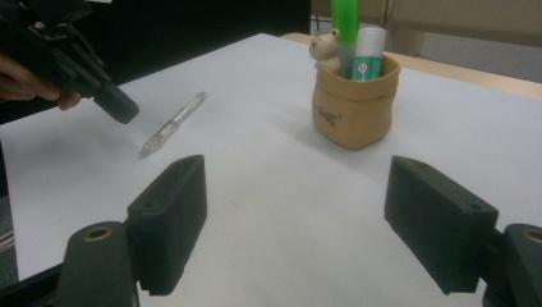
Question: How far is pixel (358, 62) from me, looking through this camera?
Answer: 263 millimeters

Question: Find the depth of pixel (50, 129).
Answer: 377 millimeters

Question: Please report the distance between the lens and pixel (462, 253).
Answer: 69 millimeters

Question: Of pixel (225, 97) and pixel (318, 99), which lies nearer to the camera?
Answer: pixel (318, 99)

